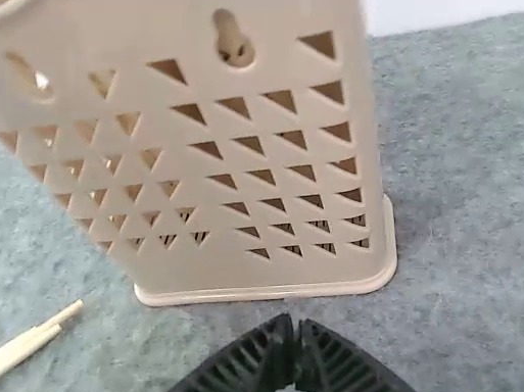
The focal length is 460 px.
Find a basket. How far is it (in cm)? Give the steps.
Position in the image: (246, 150)
Edge pixels: (12, 151), (378, 151)
Apparent span = 378 - 12 = 366 px
Real span ~ 13.5 cm
Depth = focal length * real span / apparent span = 460 * 13.5 / 366 = 17.0 cm
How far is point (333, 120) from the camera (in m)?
0.154
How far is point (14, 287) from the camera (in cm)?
27.3
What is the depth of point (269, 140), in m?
0.161
